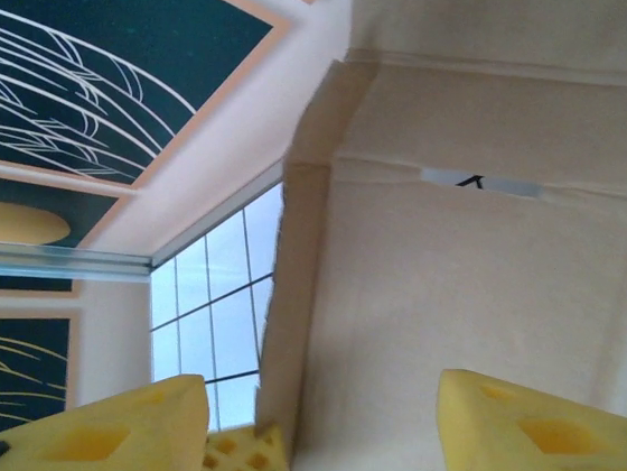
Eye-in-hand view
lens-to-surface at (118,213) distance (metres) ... 0.623
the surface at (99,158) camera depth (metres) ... 0.486
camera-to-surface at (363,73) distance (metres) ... 0.257
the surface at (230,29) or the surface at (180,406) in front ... surface at (180,406)
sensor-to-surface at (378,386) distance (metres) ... 0.254
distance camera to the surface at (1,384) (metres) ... 0.638
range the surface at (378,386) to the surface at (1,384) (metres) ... 0.638
